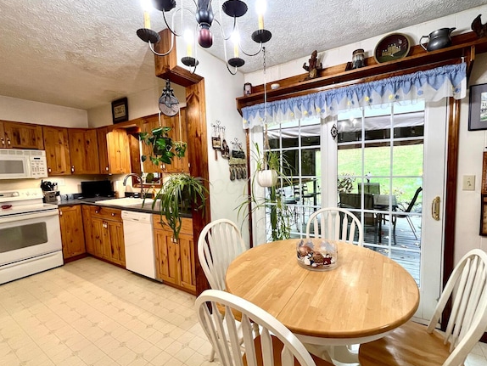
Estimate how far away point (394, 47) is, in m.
1.852
